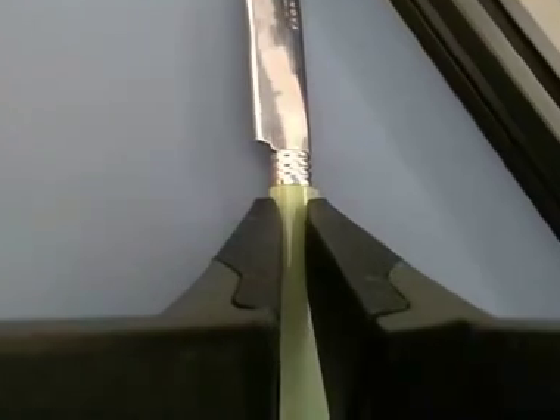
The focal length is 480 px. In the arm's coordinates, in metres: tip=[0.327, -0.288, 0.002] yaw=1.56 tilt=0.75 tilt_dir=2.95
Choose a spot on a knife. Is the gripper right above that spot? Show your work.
Knife: at (274, 53)
Where the gripper would land: (286, 234)
Gap right in the image ≈ -0.003 m
Gap up in the image ≈ 0.043 m
Image right, in the arm's axes = (cos(yaw), sin(yaw)) = (cos(1.56), sin(1.56)) = (0.011, 1.000)
Image up, in the arm's axes = (-sin(yaw), cos(yaw)) = (-1.000, 0.011)
Move = gap right · image right + gap up · image up = -0.003 · (0.011, 1.000) + 0.043 · (-1.000, 0.011) = (-0.043, -0.003) m
New position = tip + move = (0.327, -0.288) + (-0.043, -0.003) = (0.284, -0.291) m
Distance to move = √((-0.043)² + (-0.003)²) = 0.043 m
Lined up (within 0.02 m)? 0.043 ≥ 0.02, so no
